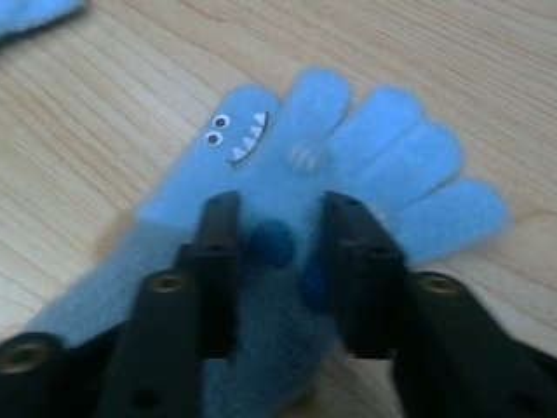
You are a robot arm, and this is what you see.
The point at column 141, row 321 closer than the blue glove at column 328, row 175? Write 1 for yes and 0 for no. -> 1
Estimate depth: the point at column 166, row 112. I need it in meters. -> Looks like 0.132 m.
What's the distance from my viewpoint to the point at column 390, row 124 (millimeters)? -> The camera is 116 mm from the point at column 390, row 124.
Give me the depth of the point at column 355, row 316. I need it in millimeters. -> 74 mm.
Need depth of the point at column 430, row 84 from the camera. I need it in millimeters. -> It's roughly 146 mm from the lens.
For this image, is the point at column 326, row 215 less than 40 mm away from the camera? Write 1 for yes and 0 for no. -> 0
